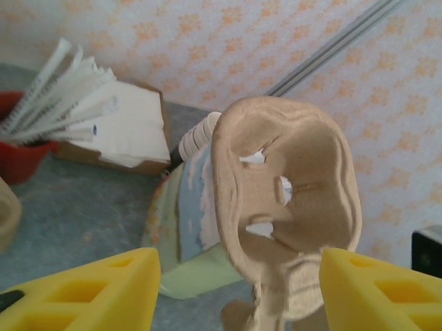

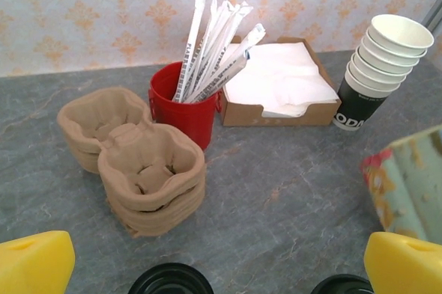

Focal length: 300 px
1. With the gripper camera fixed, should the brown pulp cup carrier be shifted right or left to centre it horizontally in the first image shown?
left
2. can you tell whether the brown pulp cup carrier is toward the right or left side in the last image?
left
